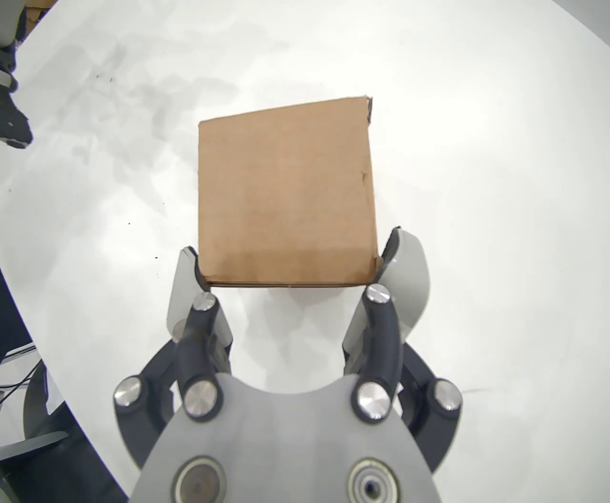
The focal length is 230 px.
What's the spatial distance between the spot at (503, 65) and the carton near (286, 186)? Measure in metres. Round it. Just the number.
0.22
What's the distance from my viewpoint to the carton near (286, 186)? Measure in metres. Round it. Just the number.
0.10
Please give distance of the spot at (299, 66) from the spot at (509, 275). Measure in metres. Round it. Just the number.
0.23
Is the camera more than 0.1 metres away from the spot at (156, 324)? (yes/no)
Yes
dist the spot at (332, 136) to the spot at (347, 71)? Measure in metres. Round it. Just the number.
0.13
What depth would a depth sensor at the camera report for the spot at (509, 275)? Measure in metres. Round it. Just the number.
0.15
